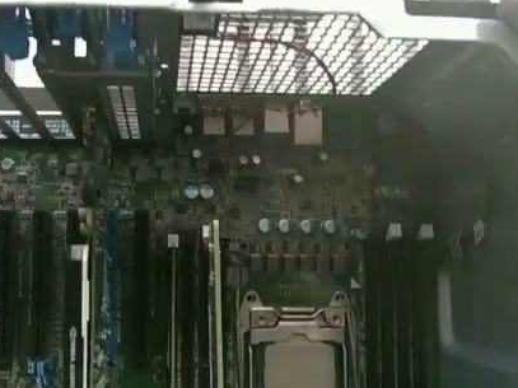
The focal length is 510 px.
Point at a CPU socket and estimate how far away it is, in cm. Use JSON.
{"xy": [297, 374], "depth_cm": 30.9}
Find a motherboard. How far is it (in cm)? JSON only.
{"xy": [70, 272], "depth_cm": 24.5}
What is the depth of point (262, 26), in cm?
20.2
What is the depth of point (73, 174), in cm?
31.7
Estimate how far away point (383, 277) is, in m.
0.32
